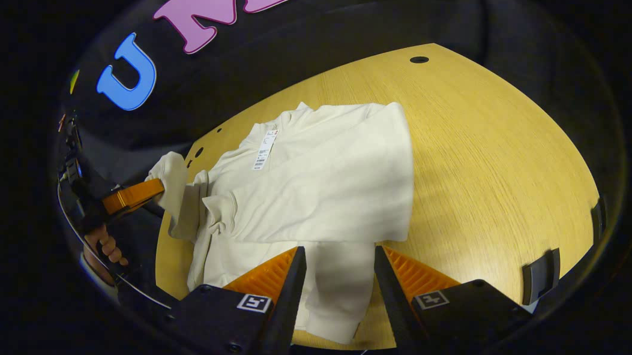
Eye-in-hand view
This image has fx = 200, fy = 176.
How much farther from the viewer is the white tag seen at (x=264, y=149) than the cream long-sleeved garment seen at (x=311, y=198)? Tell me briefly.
Just about 153 mm.
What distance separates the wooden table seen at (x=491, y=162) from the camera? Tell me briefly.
Roughly 184 mm from the viewpoint.
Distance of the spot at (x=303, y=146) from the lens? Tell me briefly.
370 mm or so.
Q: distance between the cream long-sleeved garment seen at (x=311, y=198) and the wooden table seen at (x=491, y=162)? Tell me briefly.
Just about 271 mm.
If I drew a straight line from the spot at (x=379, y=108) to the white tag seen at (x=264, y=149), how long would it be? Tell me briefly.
Roughly 270 mm.
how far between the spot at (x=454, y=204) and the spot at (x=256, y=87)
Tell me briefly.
Roughly 659 mm in a straight line.
